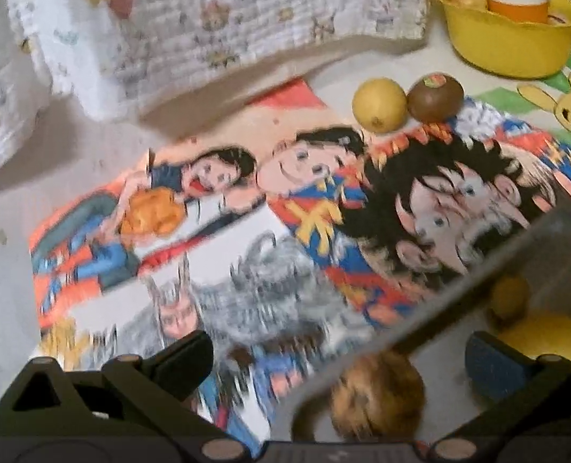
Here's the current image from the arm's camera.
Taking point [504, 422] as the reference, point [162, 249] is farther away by 0.28 meters.
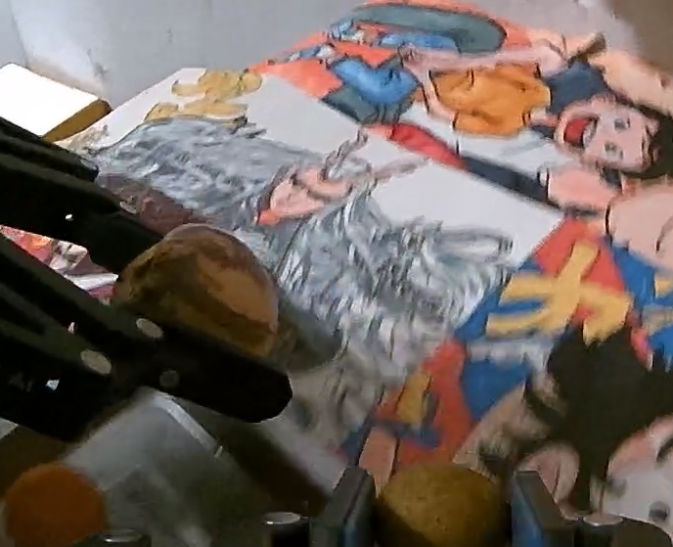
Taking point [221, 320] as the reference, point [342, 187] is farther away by 0.16 meters.
